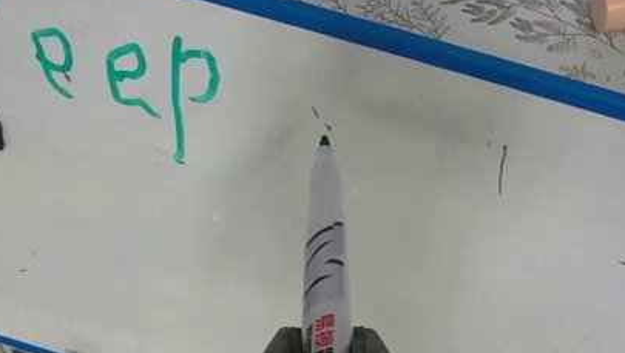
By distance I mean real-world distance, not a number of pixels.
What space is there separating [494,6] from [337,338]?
0.29 m

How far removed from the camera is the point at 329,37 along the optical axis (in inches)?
7.63

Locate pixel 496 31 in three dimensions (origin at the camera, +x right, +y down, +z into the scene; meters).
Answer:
(0.100, -0.077, 0.371)

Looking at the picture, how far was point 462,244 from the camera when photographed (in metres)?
0.23

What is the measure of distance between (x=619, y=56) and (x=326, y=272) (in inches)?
11.38

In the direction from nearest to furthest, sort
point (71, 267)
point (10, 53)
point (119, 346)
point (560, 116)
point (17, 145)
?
point (560, 116) → point (10, 53) → point (17, 145) → point (71, 267) → point (119, 346)

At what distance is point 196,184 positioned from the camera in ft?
0.79

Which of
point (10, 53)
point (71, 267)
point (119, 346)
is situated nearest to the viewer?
point (10, 53)

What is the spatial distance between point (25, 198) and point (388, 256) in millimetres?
143

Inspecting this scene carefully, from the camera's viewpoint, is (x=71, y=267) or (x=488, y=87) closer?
(x=488, y=87)

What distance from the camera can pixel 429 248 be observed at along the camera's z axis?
9.22 inches

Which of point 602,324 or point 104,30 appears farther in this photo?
point 602,324

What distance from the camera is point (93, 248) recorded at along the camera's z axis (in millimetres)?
275

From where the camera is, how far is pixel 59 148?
24.5 cm

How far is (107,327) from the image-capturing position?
12.06 inches

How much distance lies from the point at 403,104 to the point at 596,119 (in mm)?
55

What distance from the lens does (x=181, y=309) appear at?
28.7 centimetres

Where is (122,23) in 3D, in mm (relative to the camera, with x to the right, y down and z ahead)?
(-56, -45, 208)

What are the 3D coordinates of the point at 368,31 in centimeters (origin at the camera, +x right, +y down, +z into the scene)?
(1.6, -3.9, 19.0)

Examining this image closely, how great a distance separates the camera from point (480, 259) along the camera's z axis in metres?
0.23

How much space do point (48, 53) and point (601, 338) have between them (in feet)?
0.71

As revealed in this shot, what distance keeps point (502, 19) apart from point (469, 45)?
0.075ft

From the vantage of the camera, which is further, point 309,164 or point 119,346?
point 119,346
